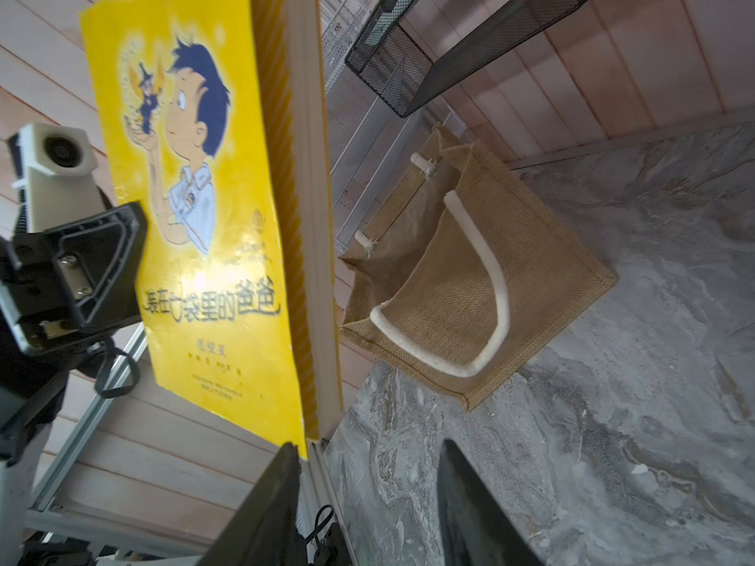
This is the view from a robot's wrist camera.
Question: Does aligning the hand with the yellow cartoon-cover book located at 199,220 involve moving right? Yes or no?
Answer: No.

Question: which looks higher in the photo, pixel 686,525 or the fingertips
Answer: The fingertips.

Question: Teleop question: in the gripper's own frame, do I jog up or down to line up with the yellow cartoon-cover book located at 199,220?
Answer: Up.

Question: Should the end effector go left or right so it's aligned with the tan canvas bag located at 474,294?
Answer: Right.

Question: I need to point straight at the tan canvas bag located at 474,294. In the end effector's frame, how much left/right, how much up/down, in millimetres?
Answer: Right by 119 mm / down by 92 mm.

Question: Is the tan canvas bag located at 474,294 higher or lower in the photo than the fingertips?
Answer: Higher.

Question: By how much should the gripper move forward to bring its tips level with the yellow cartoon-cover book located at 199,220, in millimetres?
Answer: 87 mm.

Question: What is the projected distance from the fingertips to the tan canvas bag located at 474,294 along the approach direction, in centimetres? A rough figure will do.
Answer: 26 cm.

